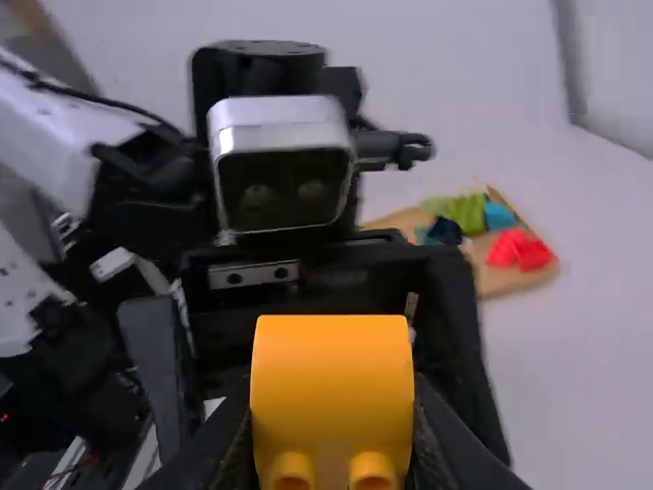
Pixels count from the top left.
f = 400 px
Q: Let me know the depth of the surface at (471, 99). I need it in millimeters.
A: 719 millimeters, roughly.
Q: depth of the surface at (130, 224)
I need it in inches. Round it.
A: Close to 9 inches.
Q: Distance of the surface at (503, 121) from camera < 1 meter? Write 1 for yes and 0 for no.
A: 1
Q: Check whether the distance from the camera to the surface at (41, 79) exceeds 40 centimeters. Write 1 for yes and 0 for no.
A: 0
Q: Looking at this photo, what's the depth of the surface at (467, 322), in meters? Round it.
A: Its depth is about 0.15 meters.
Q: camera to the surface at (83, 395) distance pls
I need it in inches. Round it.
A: Close to 15 inches.
